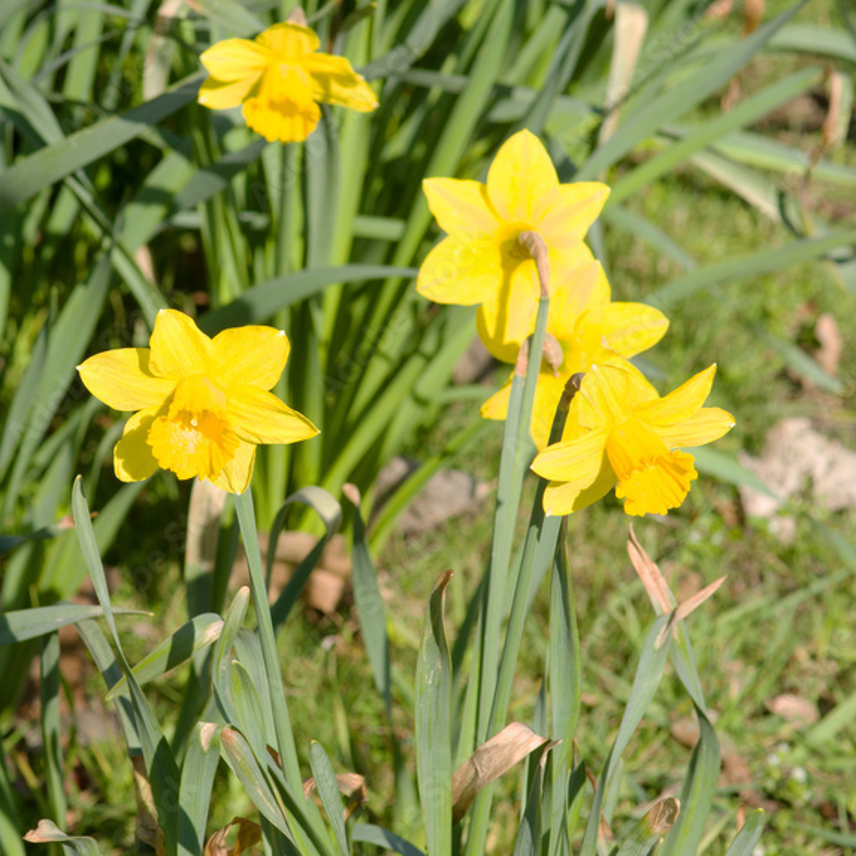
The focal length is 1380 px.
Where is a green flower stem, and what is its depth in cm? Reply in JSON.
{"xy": [268, 641], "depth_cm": 49.8}
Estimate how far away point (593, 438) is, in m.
0.475
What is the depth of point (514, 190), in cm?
53.1
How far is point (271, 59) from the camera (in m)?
0.592
